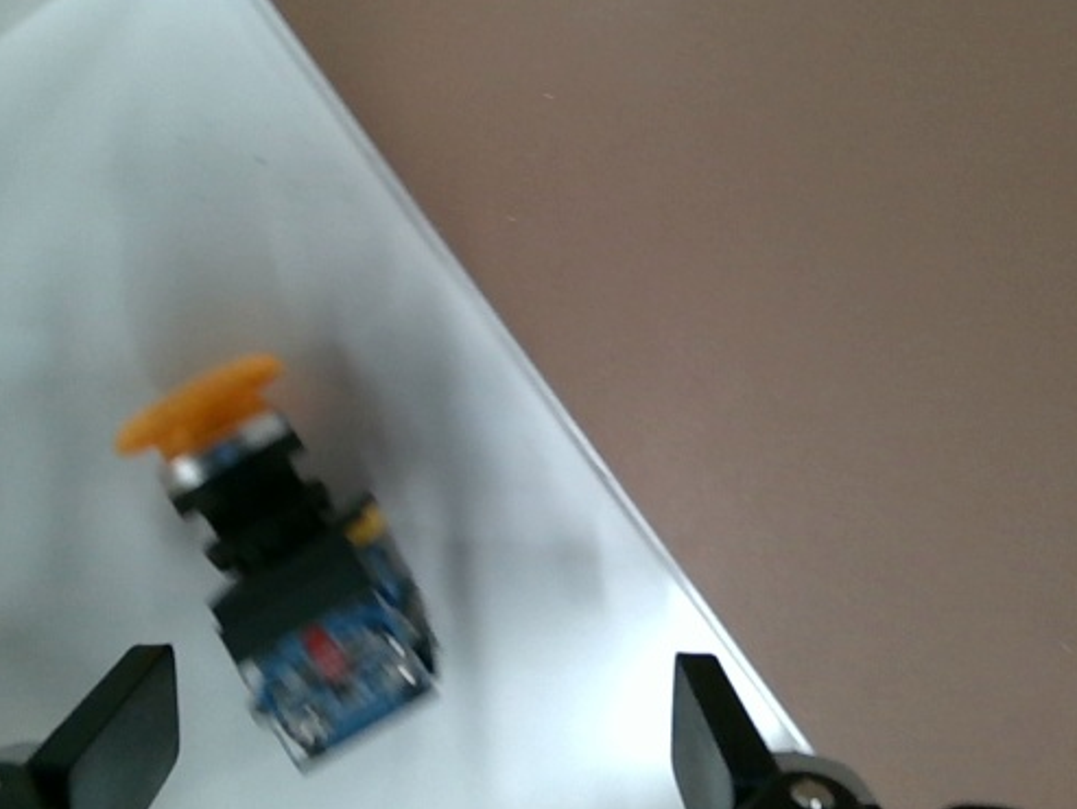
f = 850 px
The maximum extent of the orange cap located at column 223, row 399 is roughly 3.7cm.
The distance between the camera and the orange cap located at column 223, row 399 comes out to 18.3cm.
